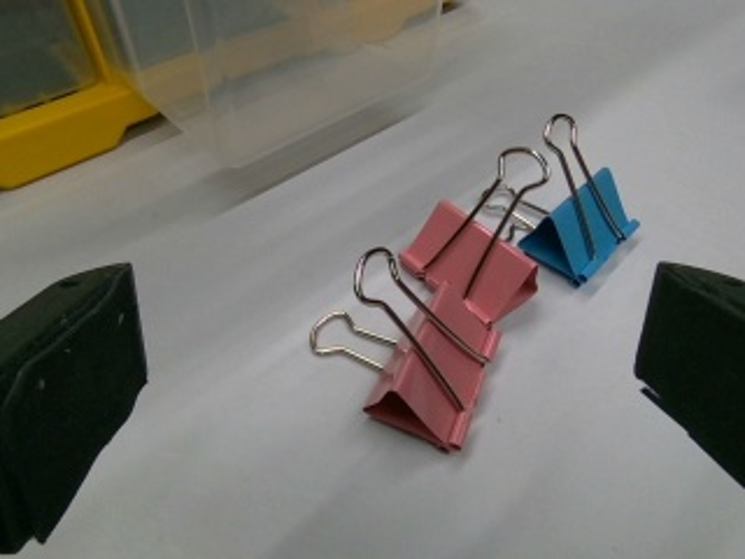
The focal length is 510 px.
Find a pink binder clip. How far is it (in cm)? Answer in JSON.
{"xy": [427, 390], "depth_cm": 13.6}
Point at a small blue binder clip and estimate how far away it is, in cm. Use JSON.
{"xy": [580, 231], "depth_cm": 17.8}
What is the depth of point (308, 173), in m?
0.222
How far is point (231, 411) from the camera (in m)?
0.146
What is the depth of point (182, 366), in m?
0.157
